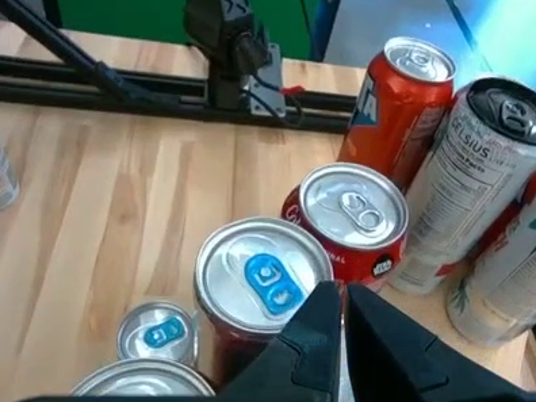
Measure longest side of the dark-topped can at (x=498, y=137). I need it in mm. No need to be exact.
157 mm
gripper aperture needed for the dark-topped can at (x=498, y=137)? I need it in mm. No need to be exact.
51 mm
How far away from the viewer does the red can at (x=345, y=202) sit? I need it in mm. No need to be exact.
214 mm
